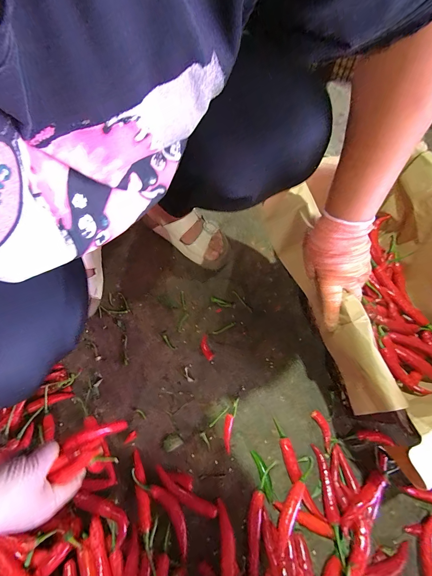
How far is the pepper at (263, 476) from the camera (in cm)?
46.2
